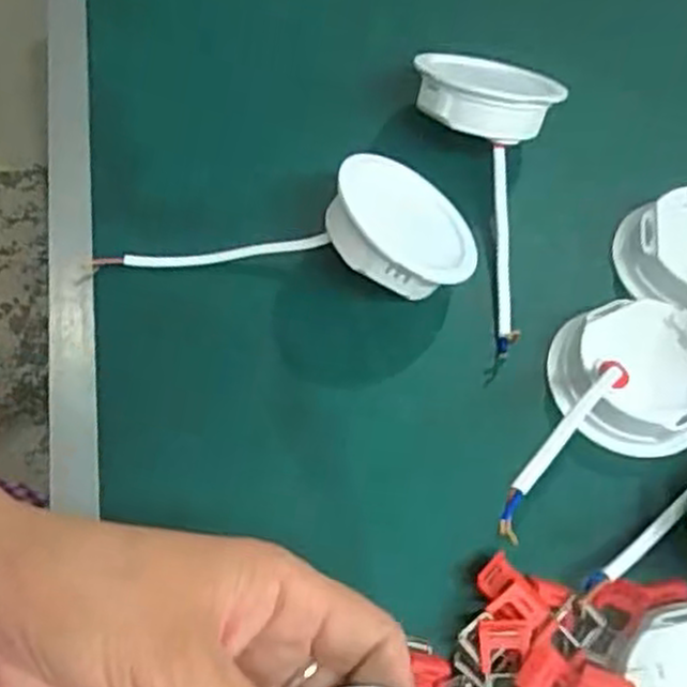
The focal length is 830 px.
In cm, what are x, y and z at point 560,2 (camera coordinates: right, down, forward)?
(23.3, -37.3, 99.9)

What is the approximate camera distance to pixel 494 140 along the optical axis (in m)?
0.41

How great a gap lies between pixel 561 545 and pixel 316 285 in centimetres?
15.6

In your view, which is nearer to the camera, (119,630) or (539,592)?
(119,630)

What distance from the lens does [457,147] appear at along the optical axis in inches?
16.82

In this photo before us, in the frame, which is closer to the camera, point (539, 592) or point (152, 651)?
point (152, 651)

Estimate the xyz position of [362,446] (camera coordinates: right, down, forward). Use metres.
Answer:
(0.006, 0.046, 0.356)

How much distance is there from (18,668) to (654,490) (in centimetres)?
26.4

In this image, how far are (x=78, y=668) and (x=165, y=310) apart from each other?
20.9 centimetres

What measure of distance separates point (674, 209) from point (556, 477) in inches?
5.58

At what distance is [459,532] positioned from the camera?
13.29 inches

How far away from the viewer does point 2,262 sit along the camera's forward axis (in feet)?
4.08

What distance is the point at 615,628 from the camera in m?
0.32

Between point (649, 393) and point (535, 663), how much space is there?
12.4cm

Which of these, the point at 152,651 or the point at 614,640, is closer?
the point at 152,651

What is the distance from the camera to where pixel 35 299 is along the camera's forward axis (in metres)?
1.21

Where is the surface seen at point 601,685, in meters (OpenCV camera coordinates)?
(0.089, 0.122, 0.294)

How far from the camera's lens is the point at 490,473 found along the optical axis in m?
0.35

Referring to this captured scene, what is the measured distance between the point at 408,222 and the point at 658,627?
18.9 cm

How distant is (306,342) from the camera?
1.244 ft

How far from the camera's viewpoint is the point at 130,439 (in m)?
0.35
